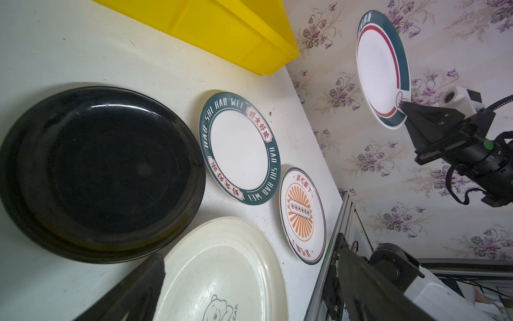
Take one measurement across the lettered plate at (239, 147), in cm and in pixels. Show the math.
Physical span ≈ 17.8 cm
Edges: (222, 92), (257, 204)
Apparent span = √((257 - 222)² + (204 - 92)²) = 117 px
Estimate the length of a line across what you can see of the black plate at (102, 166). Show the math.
Physical span ≈ 14.0 cm
Edges: (102, 86), (102, 262)
Apparent span = 262 - 86 = 176 px
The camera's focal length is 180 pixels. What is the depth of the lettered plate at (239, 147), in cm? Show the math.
Depth = focal length × physical span / apparent span = 180 × 17.8 / 117 = 27.4 cm
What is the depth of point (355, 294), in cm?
8.1
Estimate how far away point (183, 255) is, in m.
0.182
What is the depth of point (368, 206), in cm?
66.8
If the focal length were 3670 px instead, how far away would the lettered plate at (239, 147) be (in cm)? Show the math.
Depth = focal length × physical span / apparent span = 3670 × 17.8 / 117 = 558.3 cm
